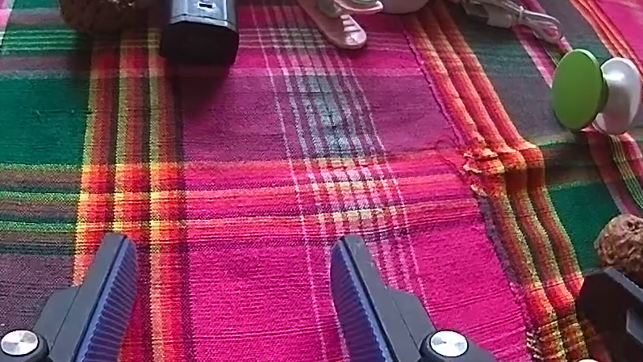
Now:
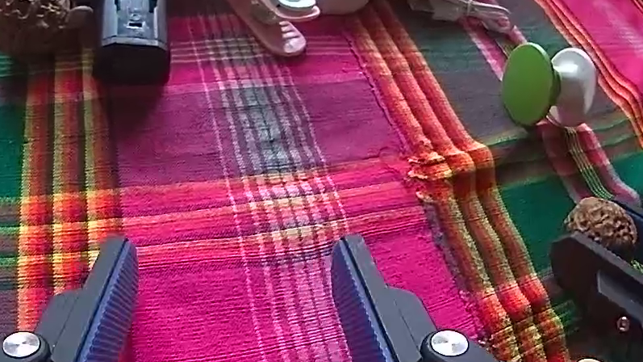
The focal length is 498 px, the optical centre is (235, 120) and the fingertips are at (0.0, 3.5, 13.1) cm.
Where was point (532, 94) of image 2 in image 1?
[581, 99]
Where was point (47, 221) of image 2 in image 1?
[108, 190]
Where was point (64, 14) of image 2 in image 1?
out of view
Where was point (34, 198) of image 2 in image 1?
[95, 167]
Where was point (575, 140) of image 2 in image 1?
[619, 149]
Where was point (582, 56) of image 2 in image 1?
[628, 65]
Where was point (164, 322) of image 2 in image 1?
[223, 295]
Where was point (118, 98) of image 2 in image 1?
[185, 77]
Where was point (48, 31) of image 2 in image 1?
[118, 7]
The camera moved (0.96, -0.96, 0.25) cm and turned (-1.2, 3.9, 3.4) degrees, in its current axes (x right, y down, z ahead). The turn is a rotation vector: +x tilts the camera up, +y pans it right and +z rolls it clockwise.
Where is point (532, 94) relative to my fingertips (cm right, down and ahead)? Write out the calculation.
Match in image 1: (581, 99)
Lens distortion: too large to triangulate
Depth: about 17.2 cm
Right of the camera: about 11.8 cm
Down from the camera: about -1.0 cm
Offset = (right, down, depth) - fingertips = (11.8, -1.0, 17.2) - (0.0, 3.5, 13.1) = (11.8, -4.5, 4.1) cm
Is that point where the fingertips would close? no
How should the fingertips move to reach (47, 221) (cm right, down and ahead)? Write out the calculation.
Match in image 1: (108, 190)
Lens distortion: too large to triangulate
Depth: about 13.5 cm
Right of the camera: about -5.4 cm
Down from the camera: about 2.9 cm
Offset = (right, down, depth) - fingertips = (-5.4, 2.9, 13.5) - (0.0, 3.5, 13.1) = (-5.4, -0.6, 0.4) cm
Is that point where the fingertips would close? no
